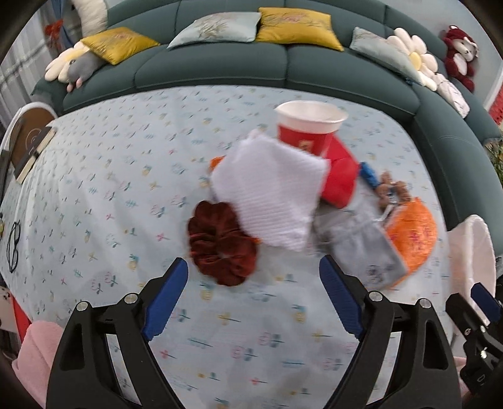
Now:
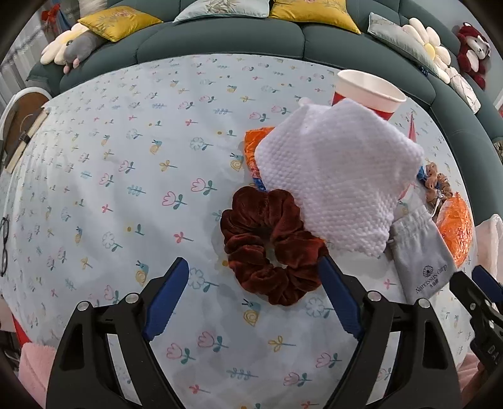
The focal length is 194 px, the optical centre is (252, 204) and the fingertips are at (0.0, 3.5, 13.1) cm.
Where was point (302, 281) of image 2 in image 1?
[239, 268]
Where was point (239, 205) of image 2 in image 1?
[197, 213]
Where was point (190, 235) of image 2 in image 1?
[168, 235]
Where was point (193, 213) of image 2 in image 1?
[171, 220]
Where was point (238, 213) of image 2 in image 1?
[197, 219]
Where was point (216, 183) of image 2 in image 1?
[189, 199]
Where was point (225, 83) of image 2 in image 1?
[203, 115]
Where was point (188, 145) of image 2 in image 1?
[170, 170]
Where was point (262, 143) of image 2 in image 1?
[216, 168]
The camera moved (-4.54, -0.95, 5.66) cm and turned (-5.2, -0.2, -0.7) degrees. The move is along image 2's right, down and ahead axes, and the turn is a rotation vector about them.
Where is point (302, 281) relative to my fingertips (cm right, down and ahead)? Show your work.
In image 1: (239, 268)
Lens distortion: small
Without the rotation = (239, 268) rotated by (5.2, 0.2, 0.7) degrees = (239, 249)
Disparity in x = 239 − 302 = -63 px
Pixels from centre = 239 − 252 = -13 px
Depth = (focal length × move right − pixels from centre × move ahead) ÷ disparity = (194 × (-4.54) − (-13) × 5.66) ÷ (-63) = (-880.76 − (-73.58)) ÷ (-63) = -807.18 ÷ (-63) = 12.8 cm
Right of the camera ≈ 3.6 cm
Down from the camera ≈ 5.5 cm
Offset = (right, down, depth) − fingertips = (3.6, 5.5, 12.8) − (0.0, 3.5, 13.1) = (3.6, 2.0, -0.3) cm
Is that point where the fingertips would close? no
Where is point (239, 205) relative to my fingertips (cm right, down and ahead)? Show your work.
In image 1: (197, 213)
Lens distortion: small
Without the rotation = (197, 213) rotated by (5.2, 0.2, 0.7) degrees = (198, 195)
Disparity in x = 198 − 239 = -41 px
Pixels from centre = 198 − 252 = -54 px
Depth = (focal length × move right − pixels from centre × move ahead) ÷ disparity = (194 × (-4.54) − (-54) × 5.66) ÷ (-41) = (-880.76 − (-305.64)) ÷ (-41) = -575.12 ÷ (-41) = 14.0 cm
Right of the camera = (x − centre x) × depth ÷ focal length = (239 − 252) × 14.0 ÷ 194 = -0.9 cm
Down from the camera = (y − centre y) × depth ÷ focal length = (205 − 204) × 14.0 ÷ 194 = 0.1 cm
Offset = (right, down, depth) − fingertips = (-0.9, 0.1, 14.0) − (0.0, 3.5, 13.1) = (-0.9, -3.4, 0.9) cm
Is that point where the fingertips would close? no
